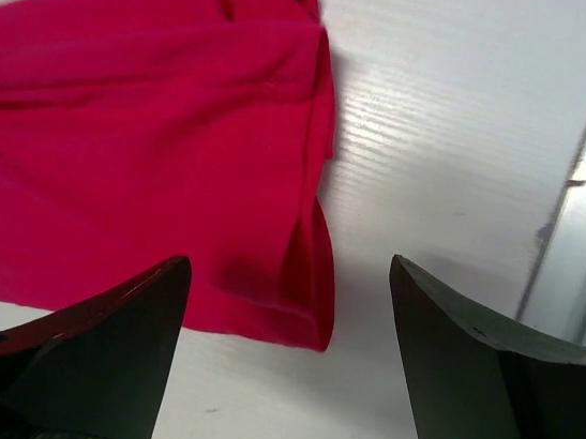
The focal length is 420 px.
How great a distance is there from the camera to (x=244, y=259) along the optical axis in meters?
0.188

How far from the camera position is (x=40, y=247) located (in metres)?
0.222

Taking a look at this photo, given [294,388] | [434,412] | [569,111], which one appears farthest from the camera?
[294,388]

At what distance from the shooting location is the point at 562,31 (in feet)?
0.532

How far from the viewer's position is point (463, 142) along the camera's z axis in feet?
0.581

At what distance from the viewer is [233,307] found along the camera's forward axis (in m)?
0.204

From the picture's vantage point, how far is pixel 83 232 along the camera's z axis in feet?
0.696

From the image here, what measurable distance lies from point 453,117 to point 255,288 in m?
0.113

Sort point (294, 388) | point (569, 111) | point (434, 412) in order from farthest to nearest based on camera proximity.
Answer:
point (294, 388)
point (569, 111)
point (434, 412)

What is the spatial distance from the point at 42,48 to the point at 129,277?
0.113 m

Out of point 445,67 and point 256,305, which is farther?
point 256,305

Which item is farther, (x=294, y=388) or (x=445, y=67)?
(x=294, y=388)

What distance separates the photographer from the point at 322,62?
17.2cm

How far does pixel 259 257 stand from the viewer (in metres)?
0.186

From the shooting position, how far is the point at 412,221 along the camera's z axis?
187 mm

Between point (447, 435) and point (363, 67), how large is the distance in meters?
0.147

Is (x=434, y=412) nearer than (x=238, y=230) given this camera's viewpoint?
Yes

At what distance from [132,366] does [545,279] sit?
167 mm

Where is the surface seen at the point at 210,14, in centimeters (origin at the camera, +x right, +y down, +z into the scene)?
(-3.5, -8.7, 17.8)

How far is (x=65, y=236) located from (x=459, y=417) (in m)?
0.202

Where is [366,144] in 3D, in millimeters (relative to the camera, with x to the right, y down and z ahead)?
(33, -34, 187)

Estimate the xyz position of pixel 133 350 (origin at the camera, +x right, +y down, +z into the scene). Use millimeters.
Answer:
(-39, 32, 103)
